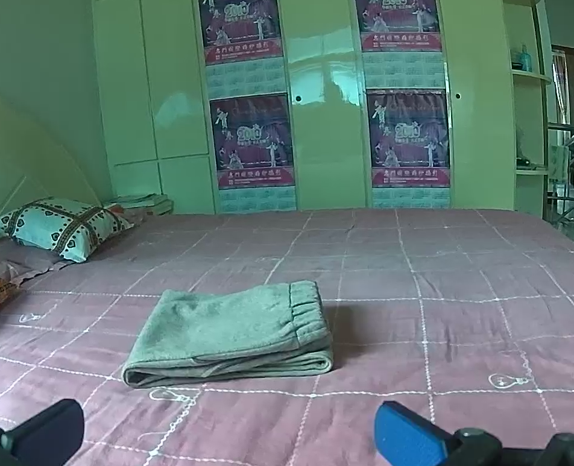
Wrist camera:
1. The spot at <427, 436> vs the spot at <297, 160>, which is nearer the lens?
the spot at <427, 436>
2. Find the distance between the spot at <148, 225> and the camera. Answer in feet. No need to be exact. Write numbers in words.
five feet
3. the depth at the spot at <93, 227> in feet? No need to be exact. Write numbers in words.
four feet
4. How far back from the lens is the spot at <214, 5> in feet? No need to be exact. Write numbers in words.
seven feet
